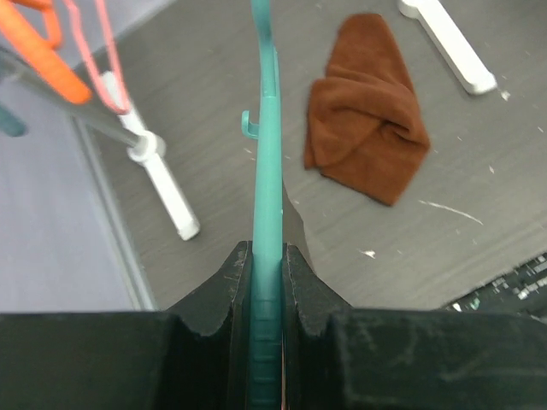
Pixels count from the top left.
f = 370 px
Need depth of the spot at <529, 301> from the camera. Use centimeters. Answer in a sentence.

The range from the camera to the spot at <529, 301> is 43.5 cm.

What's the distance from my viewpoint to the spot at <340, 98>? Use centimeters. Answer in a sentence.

The estimated depth of the spot at <340, 98> from the camera is 50.5 cm.

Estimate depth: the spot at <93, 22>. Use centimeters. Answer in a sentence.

The depth of the spot at <93, 22> is 70.3 cm.

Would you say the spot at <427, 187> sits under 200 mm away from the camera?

No

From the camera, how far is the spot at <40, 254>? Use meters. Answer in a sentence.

In camera coordinates, the spot at <40, 254> has a depth of 0.505 m.

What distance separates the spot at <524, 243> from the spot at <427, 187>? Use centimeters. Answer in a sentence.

The direct distance between the spot at <524, 243> and the spot at <427, 187> works out to 13.1 cm.

